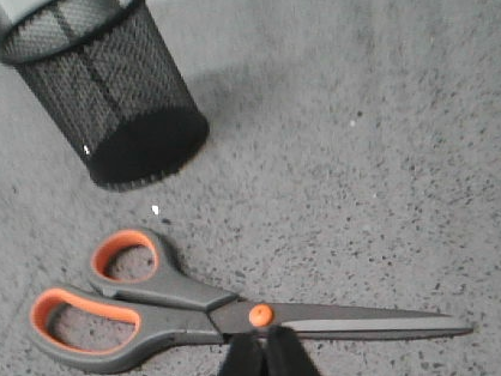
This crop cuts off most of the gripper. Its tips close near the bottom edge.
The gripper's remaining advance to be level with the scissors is 0.128 m.
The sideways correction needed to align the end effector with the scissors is 0.041 m left.
